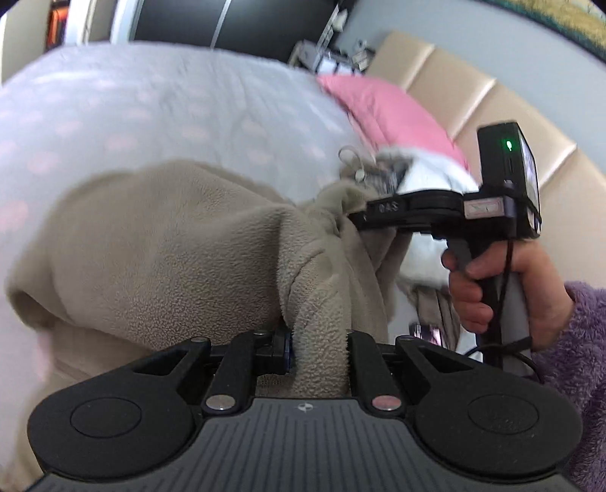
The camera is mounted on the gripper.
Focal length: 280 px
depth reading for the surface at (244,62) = 114.2cm
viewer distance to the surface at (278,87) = 102.4cm
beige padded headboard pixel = (492,98)
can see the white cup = no
